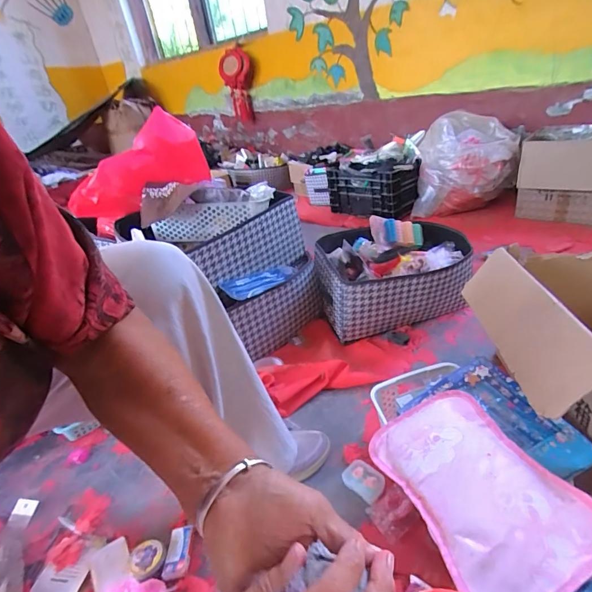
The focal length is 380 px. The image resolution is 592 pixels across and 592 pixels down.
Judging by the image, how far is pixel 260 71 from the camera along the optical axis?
2570mm

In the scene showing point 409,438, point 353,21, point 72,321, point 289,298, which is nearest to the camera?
point 72,321

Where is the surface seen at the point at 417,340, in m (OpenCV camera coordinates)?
(0.313, 0.113, 0.949)

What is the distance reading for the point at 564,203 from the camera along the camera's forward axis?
1.434m

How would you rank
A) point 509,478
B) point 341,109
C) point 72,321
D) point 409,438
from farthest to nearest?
point 341,109
point 409,438
point 509,478
point 72,321

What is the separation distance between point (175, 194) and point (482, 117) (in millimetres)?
1486

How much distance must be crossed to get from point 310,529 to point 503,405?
1.562 ft

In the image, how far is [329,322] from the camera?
1.071 meters

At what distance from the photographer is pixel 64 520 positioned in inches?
26.95

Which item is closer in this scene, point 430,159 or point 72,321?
point 72,321

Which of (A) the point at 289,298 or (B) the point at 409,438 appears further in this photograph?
(A) the point at 289,298

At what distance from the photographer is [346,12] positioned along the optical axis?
193.2 centimetres

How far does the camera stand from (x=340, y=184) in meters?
1.848

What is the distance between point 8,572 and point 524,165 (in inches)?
77.50

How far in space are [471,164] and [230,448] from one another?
1552 mm

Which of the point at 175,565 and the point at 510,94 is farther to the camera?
the point at 510,94

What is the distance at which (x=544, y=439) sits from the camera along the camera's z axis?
1.704ft

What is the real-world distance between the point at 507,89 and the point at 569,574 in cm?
200.6

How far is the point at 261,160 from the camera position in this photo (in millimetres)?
2598

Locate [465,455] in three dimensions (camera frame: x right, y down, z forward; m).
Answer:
(0.232, 0.216, 0.501)

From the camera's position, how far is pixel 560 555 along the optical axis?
1.281ft

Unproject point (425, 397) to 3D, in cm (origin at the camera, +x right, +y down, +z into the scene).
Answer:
(22.6, 17.6, 64.4)

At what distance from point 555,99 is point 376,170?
892 mm
